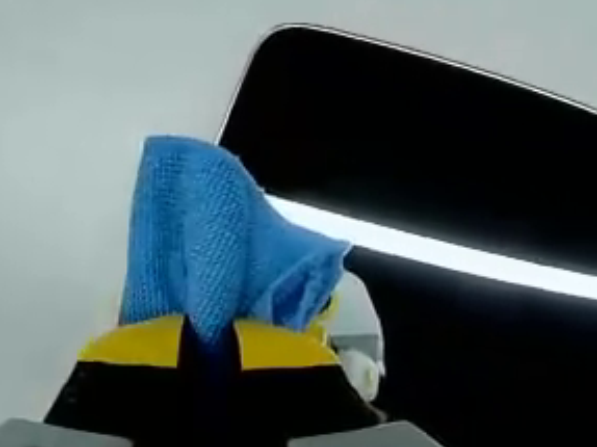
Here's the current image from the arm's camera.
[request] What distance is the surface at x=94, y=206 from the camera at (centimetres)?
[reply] 15.4 centimetres.
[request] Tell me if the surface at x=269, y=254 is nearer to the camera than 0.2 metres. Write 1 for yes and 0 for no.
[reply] 1
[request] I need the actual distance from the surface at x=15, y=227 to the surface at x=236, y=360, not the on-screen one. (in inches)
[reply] 4.6 inches.
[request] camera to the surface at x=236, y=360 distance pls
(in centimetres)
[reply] 9.8 centimetres.
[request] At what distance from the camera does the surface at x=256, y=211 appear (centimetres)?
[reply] 12.1 centimetres.
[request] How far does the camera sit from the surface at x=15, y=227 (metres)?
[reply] 0.153 metres.
